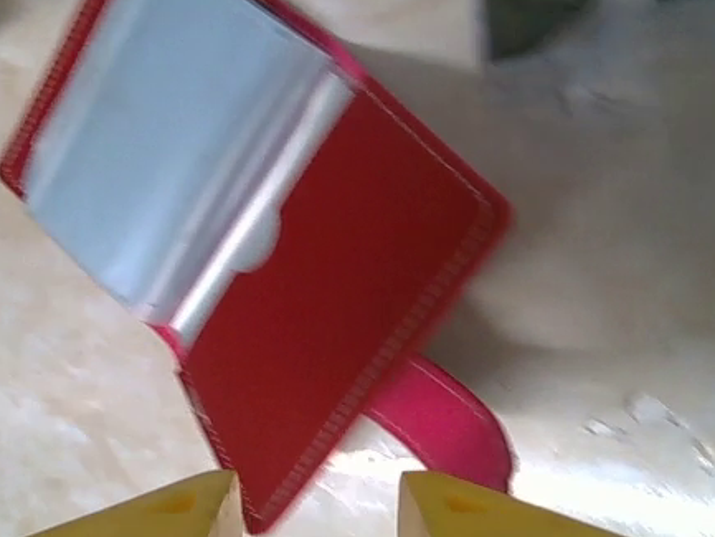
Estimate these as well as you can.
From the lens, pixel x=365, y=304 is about 149 mm away.
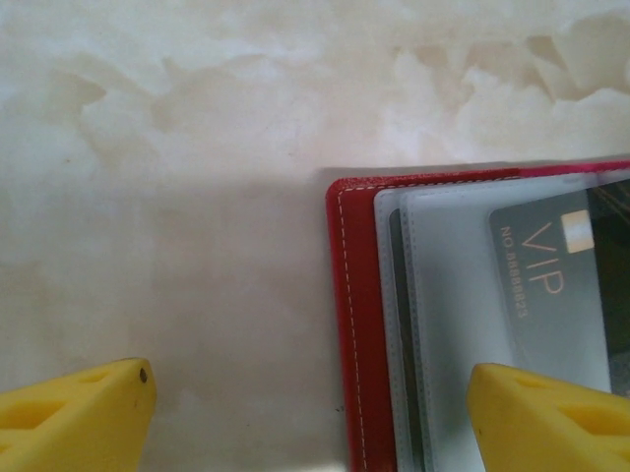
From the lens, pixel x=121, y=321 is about 99 mm away.
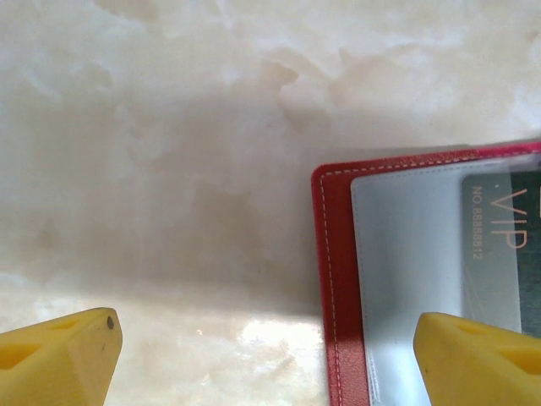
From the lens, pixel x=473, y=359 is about 69 mm away.
